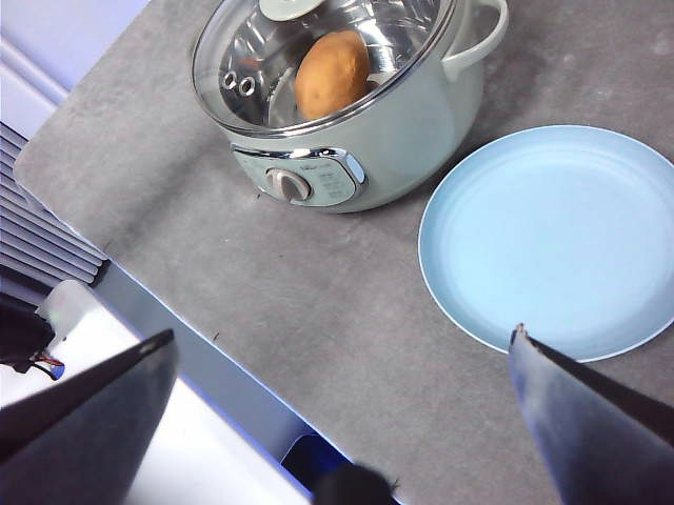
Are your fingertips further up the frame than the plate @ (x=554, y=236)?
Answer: No
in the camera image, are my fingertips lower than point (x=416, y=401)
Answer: No
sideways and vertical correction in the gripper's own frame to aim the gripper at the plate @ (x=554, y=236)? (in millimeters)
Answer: 167 mm right, 54 mm down
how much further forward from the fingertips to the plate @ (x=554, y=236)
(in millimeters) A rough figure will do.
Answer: About 243 mm
